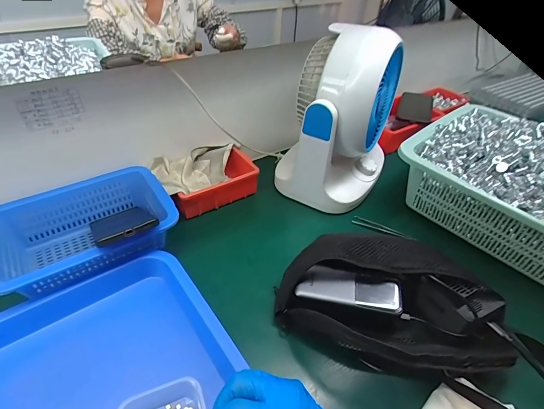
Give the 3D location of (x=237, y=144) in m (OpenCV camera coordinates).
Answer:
(-0.067, -0.115, 0.638)

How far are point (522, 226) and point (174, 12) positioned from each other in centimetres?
122.8

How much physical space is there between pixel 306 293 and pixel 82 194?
1.236 feet

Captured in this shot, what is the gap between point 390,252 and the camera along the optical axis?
43.6 centimetres

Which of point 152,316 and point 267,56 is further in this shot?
point 267,56

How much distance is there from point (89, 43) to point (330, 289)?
2.908 ft

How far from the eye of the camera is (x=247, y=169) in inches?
24.00

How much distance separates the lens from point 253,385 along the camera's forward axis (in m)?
0.258

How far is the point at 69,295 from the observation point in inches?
18.13

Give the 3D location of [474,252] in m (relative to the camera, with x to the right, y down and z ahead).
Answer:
(0.339, 0.080, 0.554)

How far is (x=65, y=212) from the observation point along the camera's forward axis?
0.511 m

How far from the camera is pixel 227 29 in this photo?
1.019 meters

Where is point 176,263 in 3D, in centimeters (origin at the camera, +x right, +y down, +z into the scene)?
(-12.8, 7.9, 44.3)

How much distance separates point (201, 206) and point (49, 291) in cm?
23.8

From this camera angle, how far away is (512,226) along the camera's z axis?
47.5 cm

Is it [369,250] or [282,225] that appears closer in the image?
[369,250]

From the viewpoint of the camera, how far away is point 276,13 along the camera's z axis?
2.257 m

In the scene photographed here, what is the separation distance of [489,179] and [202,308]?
1.495ft

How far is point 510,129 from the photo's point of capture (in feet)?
1.940

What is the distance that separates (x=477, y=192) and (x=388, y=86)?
23.1 cm

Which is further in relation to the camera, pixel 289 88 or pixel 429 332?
pixel 289 88

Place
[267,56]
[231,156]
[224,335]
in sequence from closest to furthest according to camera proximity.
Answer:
[224,335] → [267,56] → [231,156]

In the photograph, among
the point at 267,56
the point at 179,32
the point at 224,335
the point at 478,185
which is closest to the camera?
the point at 224,335
